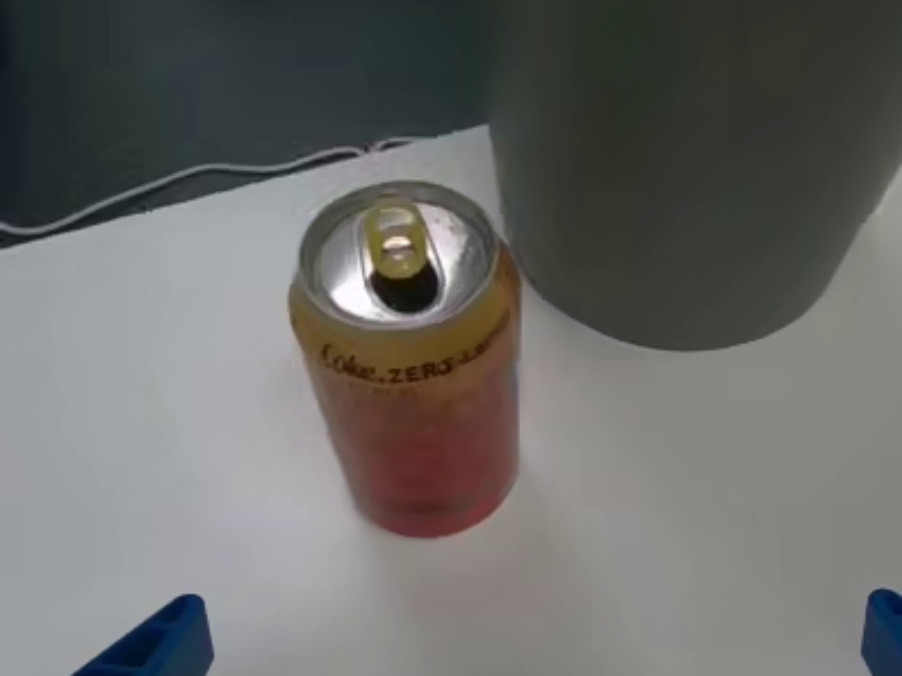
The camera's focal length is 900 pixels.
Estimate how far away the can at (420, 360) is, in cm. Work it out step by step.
Actual size ≈ 6.1 cm
Endpoints: (304, 360), (518, 360)
Apparent size = 518 - 304 = 214 px
Depth = focal length * actual size / apparent size = 900 * 6.1 / 214 = 25.7 cm
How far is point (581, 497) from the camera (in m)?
0.338
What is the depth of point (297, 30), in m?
1.627
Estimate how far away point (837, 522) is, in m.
0.336
